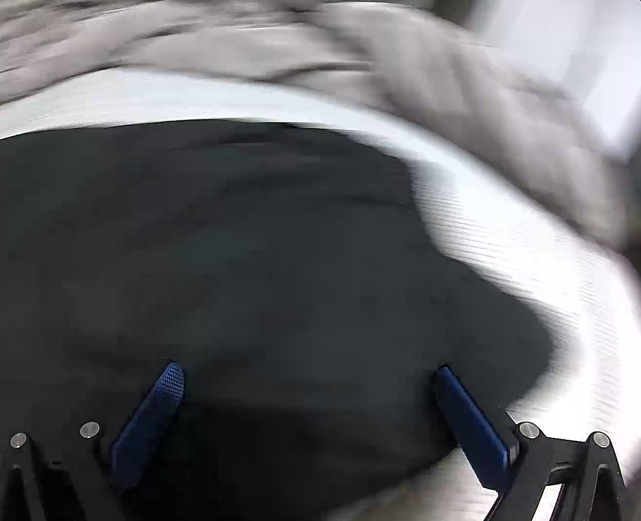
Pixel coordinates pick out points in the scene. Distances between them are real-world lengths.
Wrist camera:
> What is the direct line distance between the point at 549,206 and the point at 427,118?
244 mm
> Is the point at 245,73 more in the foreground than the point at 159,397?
no
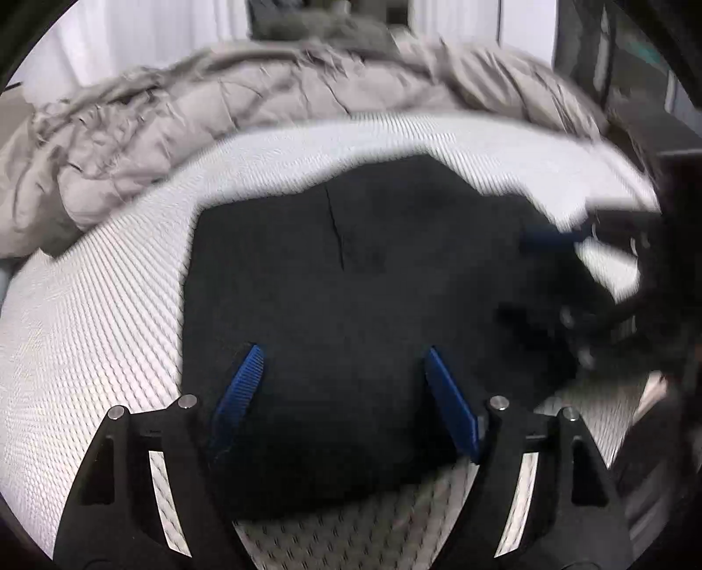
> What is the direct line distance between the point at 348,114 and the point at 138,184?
466 mm
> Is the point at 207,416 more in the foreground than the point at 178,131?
yes
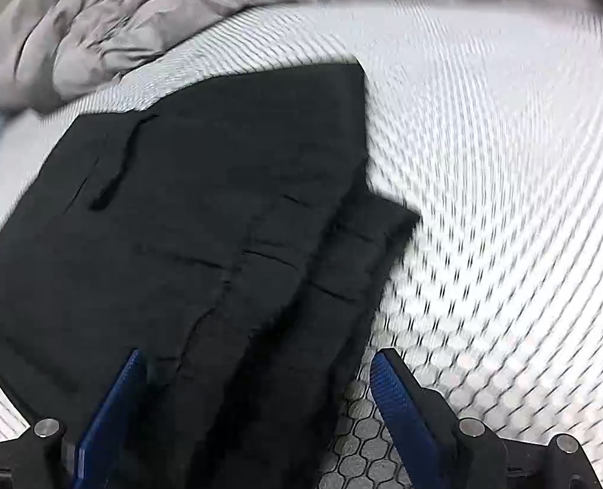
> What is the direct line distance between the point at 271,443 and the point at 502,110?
234 mm
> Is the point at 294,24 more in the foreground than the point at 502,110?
no
